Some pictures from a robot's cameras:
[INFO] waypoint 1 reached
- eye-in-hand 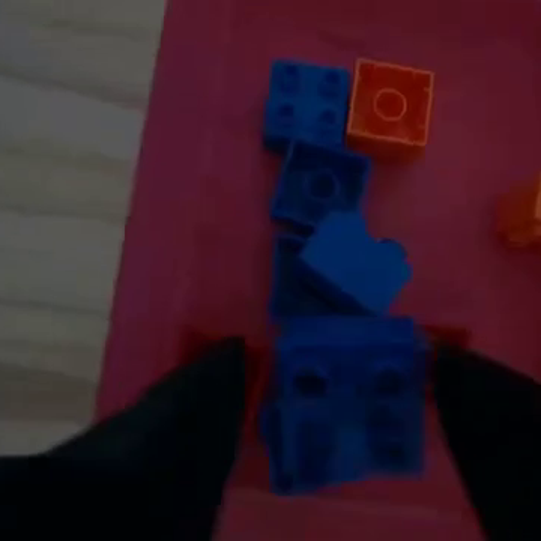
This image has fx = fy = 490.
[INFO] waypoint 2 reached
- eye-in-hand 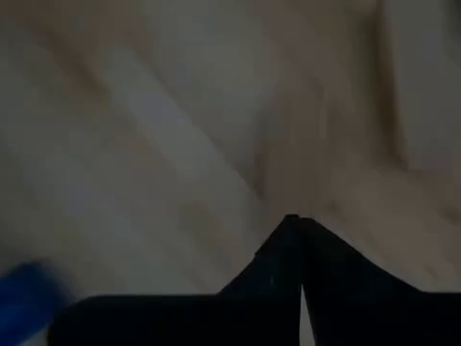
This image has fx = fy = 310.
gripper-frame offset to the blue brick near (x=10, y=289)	13.7 centimeters left, 4.9 centimeters down, 2.4 centimeters forward
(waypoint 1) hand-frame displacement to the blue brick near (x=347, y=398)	0.1 centimeters right, 1.3 centimeters down, 0.2 centimeters forward
